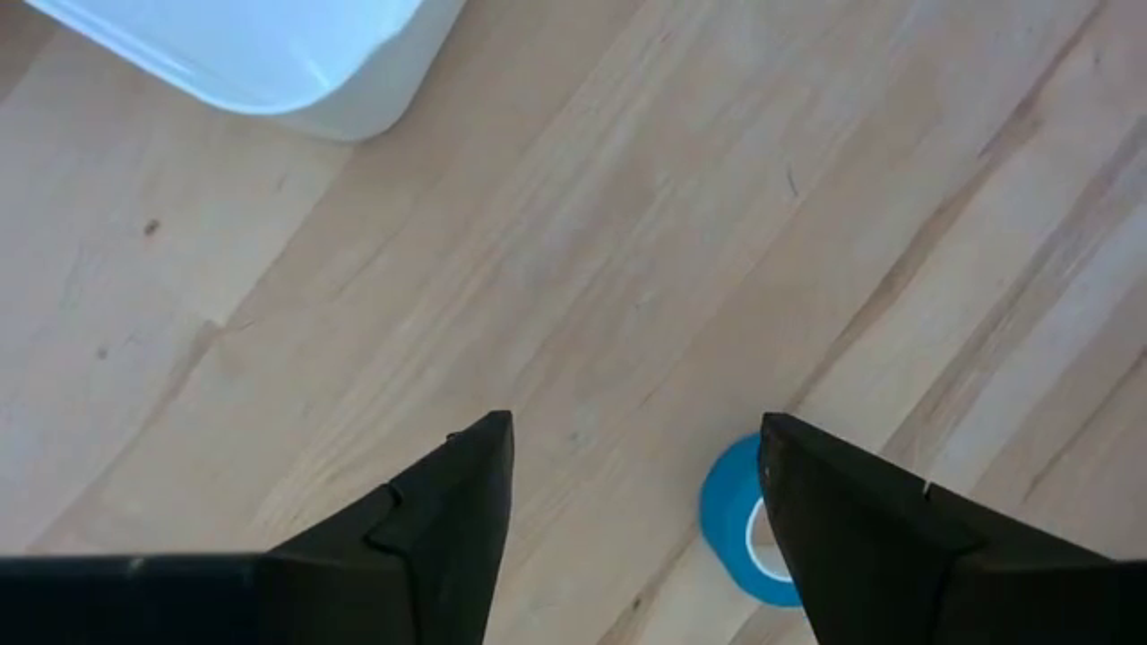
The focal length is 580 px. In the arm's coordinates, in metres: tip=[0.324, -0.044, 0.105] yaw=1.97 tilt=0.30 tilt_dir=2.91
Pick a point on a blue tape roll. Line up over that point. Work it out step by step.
Blue tape roll: pixel (730, 490)
Going straight down, the gripper lands at: (552, 350)
Offset right in the picture: about 0.064 m
Offset up in the picture: about -0.052 m
Picture right, in the arm's axes = (cos(yaw), sin(yaw)) = (cos(1.97), sin(1.97)) = (-0.389, 0.921)
Picture up, in the arm's axes = (-sin(yaw), cos(yaw)) = (-0.921, -0.389)
Move = offset right * picture right + offset up * picture up = 0.064 * (-0.389, 0.921) + (-0.052) * (-0.921, -0.389) = (0.023, 0.079) m
New position = tip + move = (0.324, -0.044) + (0.023, 0.079) = (0.347, 0.035) m
Length of the move = sqrt(0.023^2 + 0.079^2) = 0.082 m
Lined up to begin with (within 0.02 m)? 0.082 >= 0.02, so no
